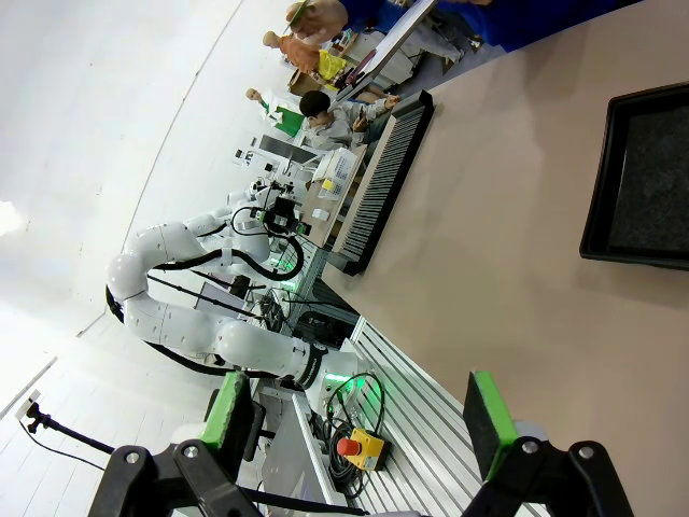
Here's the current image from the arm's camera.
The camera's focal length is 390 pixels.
The depth at the spot at pixel [15, 332] is 308.0 cm.
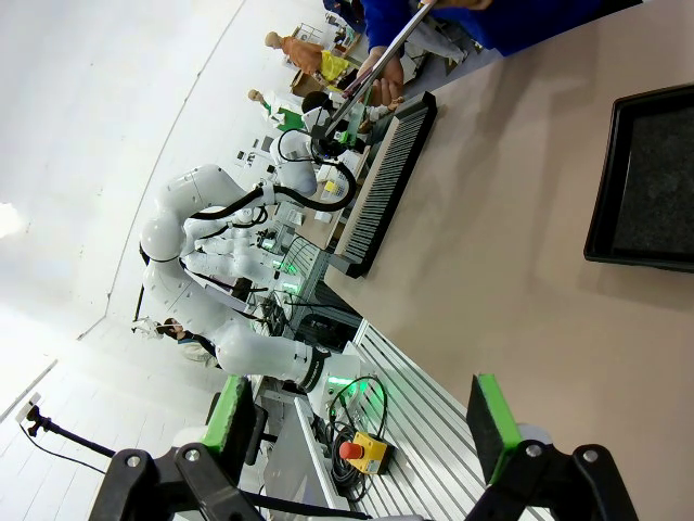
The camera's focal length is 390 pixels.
The depth at the spot at pixel [218, 239] is 230.5 cm.
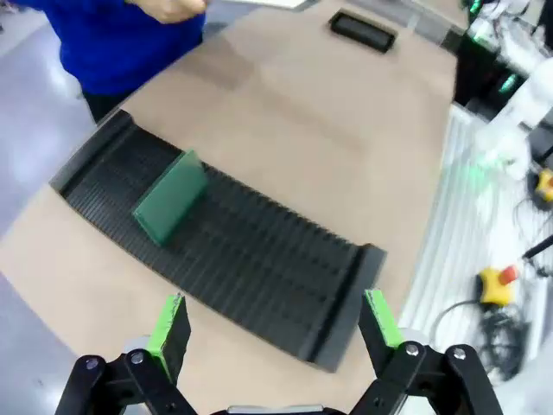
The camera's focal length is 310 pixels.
The depth at the spot at pixel [66, 111] is 160.9 cm.
